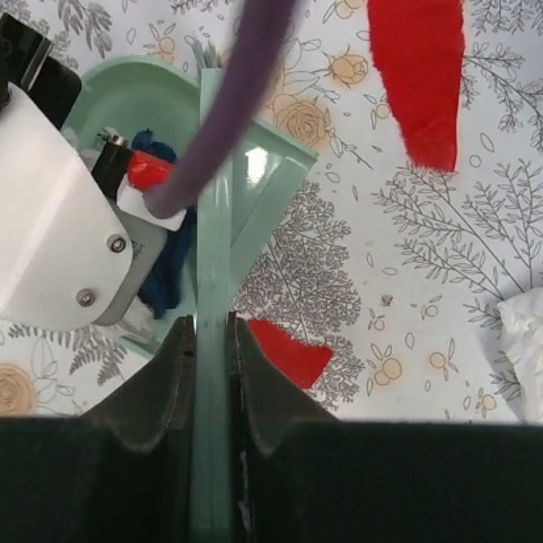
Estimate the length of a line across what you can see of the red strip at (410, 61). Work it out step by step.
Physical span ≈ 4.5 cm
Opposite edges: (374, 61), (462, 63)
Span in the image = √((462 − 374)² + (63 − 61)²) = 88 px
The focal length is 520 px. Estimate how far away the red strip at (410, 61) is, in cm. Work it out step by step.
Depth = focal length × physical span / span in the image = 520 × 4.5 / 88 = 26.6 cm
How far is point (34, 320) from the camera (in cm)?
15.5
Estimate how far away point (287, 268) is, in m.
0.288
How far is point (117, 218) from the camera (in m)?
0.156
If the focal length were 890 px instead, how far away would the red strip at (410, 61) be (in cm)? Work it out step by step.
Depth = focal length × physical span / span in the image = 890 × 4.5 / 88 = 45.5 cm
